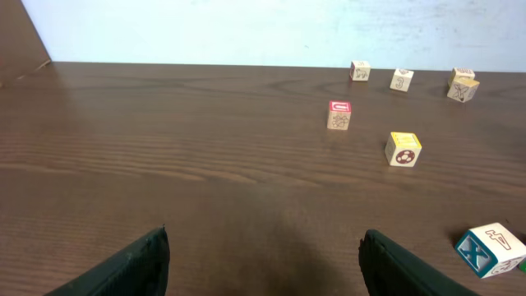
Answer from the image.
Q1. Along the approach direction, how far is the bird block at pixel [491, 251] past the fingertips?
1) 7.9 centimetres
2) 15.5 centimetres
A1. 1

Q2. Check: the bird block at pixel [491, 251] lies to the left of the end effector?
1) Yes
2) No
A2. 2

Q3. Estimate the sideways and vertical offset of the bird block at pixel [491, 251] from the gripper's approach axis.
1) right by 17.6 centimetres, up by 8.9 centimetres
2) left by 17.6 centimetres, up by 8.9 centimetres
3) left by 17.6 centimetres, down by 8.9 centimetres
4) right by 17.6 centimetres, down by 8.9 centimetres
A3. 4

